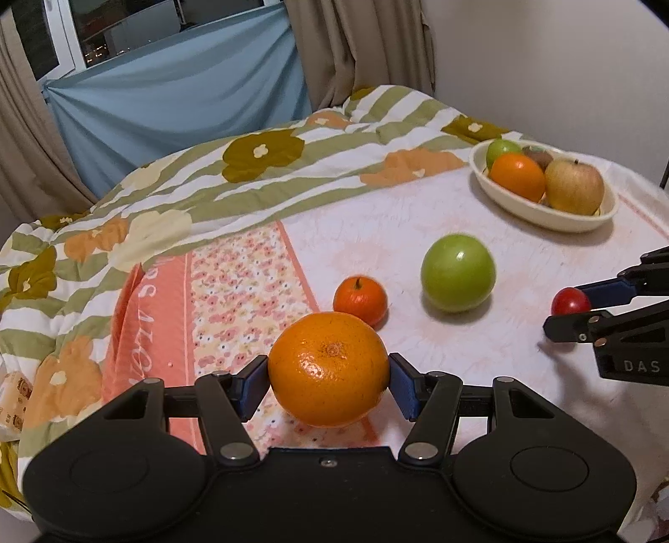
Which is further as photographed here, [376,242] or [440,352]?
[376,242]

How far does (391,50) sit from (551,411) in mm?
1544

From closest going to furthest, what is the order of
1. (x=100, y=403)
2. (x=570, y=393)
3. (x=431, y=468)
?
(x=431, y=468), (x=570, y=393), (x=100, y=403)

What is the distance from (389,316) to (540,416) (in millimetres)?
159

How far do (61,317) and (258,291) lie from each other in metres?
0.71

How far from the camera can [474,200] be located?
0.32 meters

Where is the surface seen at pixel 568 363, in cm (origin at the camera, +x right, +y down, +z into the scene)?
(16.7, 6.2, 17.0)

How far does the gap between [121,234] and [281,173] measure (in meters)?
0.49

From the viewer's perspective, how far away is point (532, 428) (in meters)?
0.06

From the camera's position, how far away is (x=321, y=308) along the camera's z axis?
24.4 cm

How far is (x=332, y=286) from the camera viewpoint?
0.851 feet

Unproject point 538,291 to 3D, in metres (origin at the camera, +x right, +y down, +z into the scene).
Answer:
(0.169, 0.014, 0.220)

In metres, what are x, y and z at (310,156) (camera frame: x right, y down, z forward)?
(-0.065, -0.315, 0.816)

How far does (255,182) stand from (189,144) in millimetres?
737

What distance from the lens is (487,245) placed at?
0.879 feet

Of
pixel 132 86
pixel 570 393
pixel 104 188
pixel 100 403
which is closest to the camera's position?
pixel 570 393

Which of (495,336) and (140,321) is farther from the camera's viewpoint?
(140,321)

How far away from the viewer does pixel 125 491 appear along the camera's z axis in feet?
0.12

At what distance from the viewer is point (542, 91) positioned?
0.80 metres

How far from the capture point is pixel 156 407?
73mm

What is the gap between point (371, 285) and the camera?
21.6 cm

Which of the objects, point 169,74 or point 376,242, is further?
point 169,74

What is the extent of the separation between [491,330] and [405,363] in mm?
112
